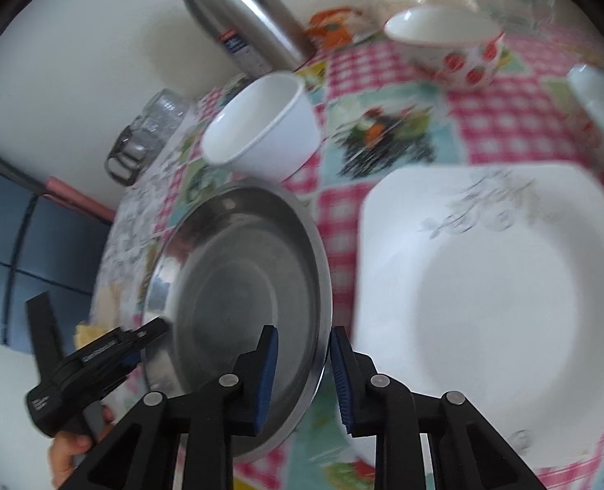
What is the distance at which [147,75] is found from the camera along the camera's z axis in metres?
0.470

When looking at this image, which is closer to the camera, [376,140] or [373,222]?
[373,222]

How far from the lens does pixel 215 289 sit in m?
0.215

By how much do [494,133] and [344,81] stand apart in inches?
7.18

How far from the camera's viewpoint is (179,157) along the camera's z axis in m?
0.425

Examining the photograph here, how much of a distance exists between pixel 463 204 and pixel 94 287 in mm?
1571

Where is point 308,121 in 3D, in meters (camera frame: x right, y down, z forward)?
(0.006, -0.107, 0.201)

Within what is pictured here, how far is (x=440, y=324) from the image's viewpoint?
0.122m

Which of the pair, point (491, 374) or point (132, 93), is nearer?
point (491, 374)

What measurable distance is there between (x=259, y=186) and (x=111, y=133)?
898 mm

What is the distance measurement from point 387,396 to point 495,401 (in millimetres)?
91

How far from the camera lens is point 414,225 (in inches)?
5.51

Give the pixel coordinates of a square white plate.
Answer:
[502, 305]

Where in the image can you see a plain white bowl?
(263, 128)

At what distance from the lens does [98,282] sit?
1.642 feet

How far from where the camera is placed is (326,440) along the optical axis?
130mm

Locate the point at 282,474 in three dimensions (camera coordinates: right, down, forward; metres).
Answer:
(-0.015, 0.169, 0.129)

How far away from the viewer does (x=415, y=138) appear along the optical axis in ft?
0.592

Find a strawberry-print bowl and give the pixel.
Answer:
(444, 46)

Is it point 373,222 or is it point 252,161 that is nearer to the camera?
point 373,222
